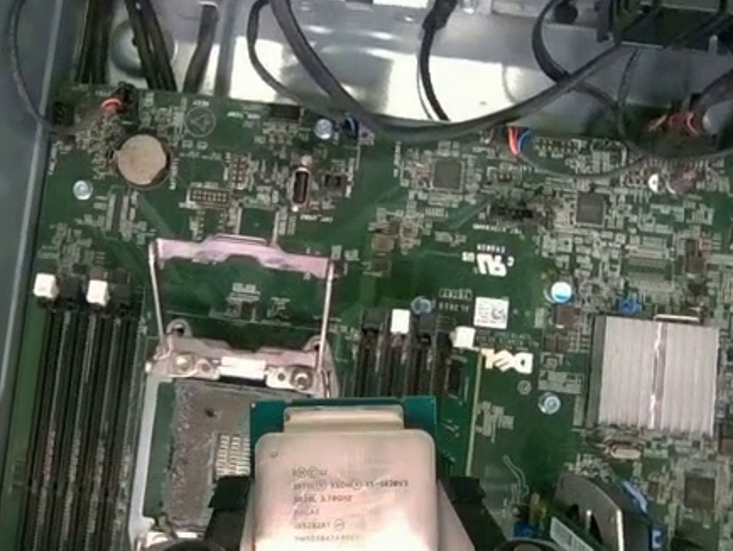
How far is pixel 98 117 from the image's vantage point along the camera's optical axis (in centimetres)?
26.2

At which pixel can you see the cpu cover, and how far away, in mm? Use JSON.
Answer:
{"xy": [293, 261], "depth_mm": 262}

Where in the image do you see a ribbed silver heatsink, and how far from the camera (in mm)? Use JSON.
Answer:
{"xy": [654, 374], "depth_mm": 265}

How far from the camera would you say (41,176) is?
10.19 inches

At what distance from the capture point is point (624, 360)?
26.3 cm

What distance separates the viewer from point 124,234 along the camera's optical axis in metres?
0.262

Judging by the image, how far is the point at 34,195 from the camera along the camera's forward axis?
0.256m

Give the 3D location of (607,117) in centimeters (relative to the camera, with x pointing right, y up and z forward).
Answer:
(10.1, 6.7, 28.9)

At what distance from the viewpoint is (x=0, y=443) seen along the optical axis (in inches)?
10.03

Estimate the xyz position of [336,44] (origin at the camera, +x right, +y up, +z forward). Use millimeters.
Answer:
(-13, 99, 284)

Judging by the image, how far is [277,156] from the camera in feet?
0.879

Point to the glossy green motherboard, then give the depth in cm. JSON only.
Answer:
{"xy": [482, 191], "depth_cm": 27.3}

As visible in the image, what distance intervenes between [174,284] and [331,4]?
0.128 m

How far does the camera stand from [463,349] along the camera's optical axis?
255 millimetres

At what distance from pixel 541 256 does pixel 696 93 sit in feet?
0.285

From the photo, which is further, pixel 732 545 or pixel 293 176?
pixel 732 545

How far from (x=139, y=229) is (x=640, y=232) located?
0.201 m

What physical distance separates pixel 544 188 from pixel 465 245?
40 millimetres

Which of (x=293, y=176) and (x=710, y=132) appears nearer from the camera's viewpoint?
(x=293, y=176)
